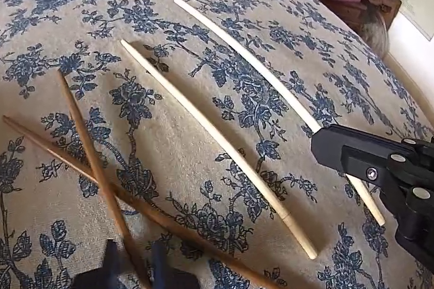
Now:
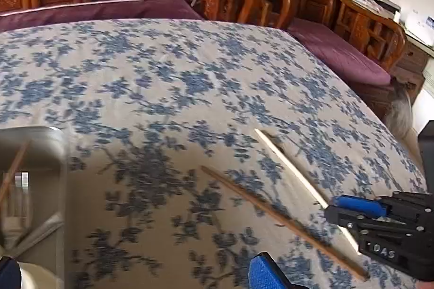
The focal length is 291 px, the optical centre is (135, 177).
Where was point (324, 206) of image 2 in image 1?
[238, 163]
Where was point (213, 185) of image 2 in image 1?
[15, 147]
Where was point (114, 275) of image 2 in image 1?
out of view
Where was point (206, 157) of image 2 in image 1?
[21, 99]
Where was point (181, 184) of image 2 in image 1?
out of view
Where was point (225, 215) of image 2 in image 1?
[21, 200]
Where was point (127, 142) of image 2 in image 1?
out of view
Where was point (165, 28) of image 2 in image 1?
out of view
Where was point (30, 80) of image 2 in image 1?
out of view
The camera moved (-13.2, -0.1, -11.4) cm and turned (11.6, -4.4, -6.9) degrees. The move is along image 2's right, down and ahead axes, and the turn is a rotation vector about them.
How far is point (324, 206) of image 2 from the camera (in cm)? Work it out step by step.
Match in image 1: (238, 163)
Lens distortion: too large to triangulate
Depth ~ 25.9 cm
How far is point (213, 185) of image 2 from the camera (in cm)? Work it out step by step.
Match in image 1: (15, 147)
Lens distortion: too large to triangulate
Depth ~ 27.6 cm
